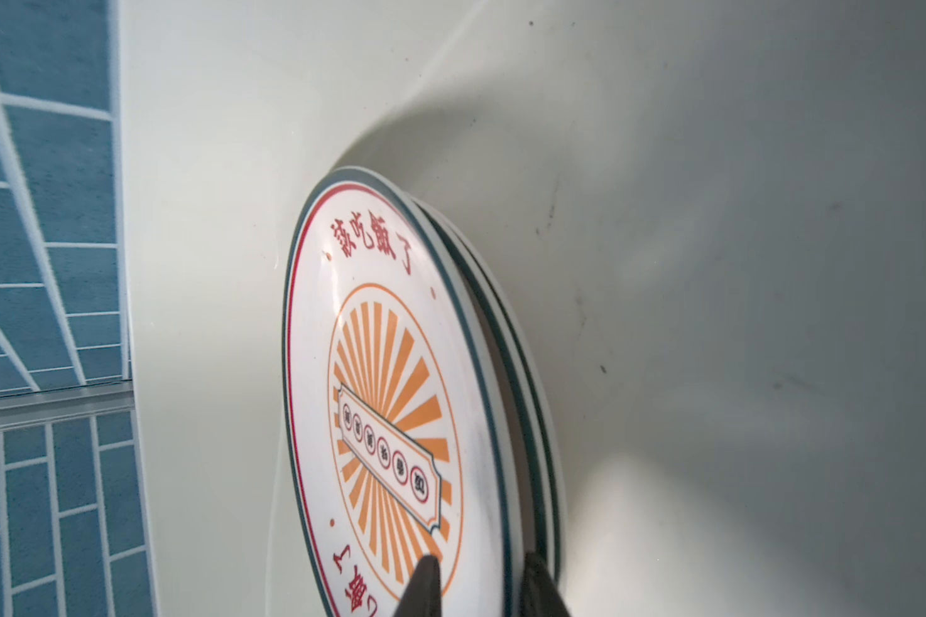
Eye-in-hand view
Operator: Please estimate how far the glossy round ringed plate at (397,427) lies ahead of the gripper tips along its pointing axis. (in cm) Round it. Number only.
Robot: 6
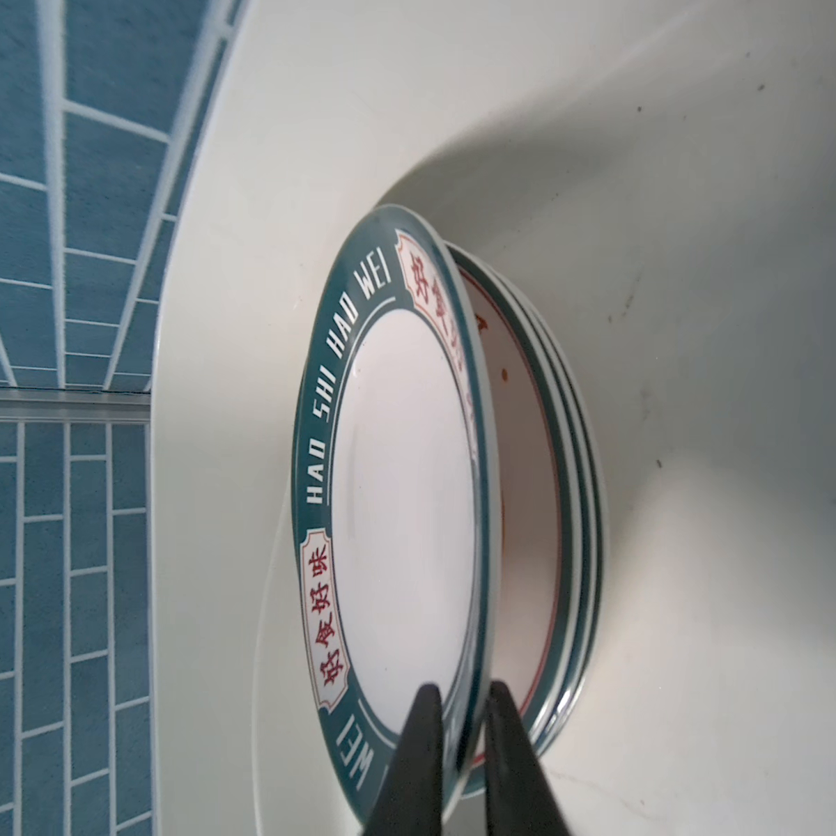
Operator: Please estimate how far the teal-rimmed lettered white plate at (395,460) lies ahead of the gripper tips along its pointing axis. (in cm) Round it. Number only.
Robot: 9
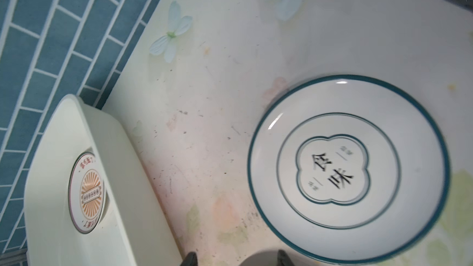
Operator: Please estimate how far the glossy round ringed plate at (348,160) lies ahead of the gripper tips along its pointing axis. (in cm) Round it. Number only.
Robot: 11
